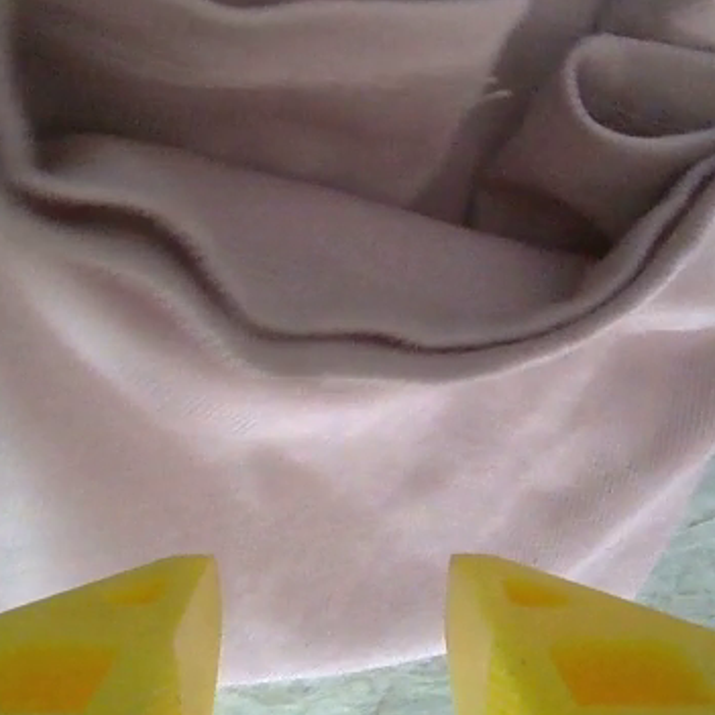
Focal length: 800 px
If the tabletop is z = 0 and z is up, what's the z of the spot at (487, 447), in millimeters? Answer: 16mm
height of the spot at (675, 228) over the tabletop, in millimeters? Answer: 40mm
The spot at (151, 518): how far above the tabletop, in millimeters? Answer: 16mm
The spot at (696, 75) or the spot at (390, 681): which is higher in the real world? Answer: The spot at (696, 75)
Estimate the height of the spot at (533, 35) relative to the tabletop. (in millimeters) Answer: 0mm
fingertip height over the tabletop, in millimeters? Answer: 75mm
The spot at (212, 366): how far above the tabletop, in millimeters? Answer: 23mm
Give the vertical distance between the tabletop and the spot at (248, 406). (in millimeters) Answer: 21mm
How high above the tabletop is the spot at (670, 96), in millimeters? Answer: 21mm
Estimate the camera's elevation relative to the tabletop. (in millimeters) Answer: 131mm
